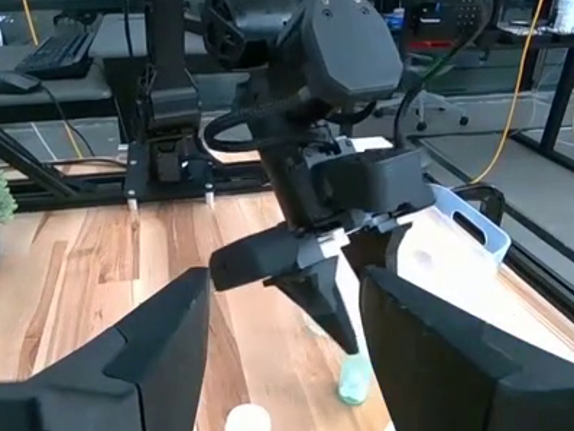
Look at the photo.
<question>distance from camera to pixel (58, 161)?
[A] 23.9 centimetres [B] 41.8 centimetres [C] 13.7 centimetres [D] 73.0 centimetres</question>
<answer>[D] 73.0 centimetres</answer>
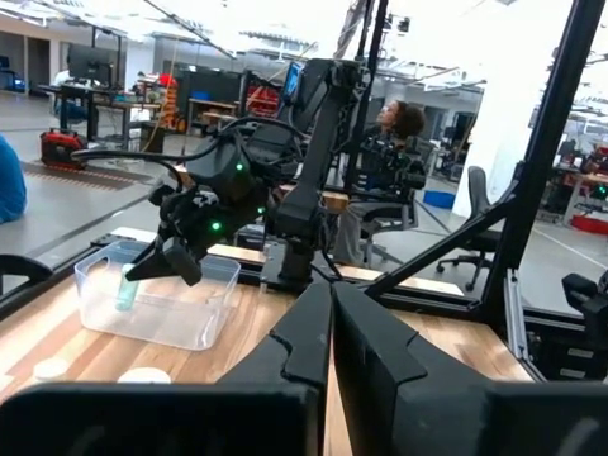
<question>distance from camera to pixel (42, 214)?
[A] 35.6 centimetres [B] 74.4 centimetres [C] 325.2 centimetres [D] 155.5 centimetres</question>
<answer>[C] 325.2 centimetres</answer>
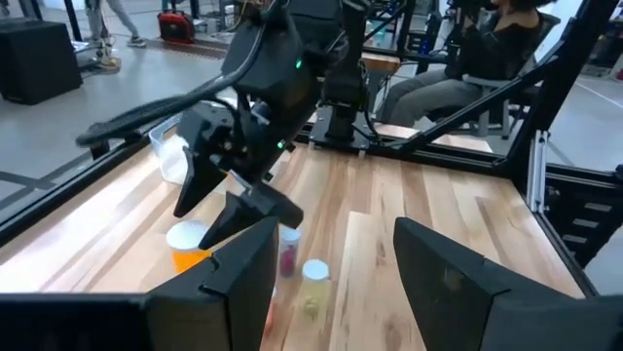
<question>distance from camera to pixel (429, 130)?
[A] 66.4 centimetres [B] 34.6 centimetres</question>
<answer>[A] 66.4 centimetres</answer>
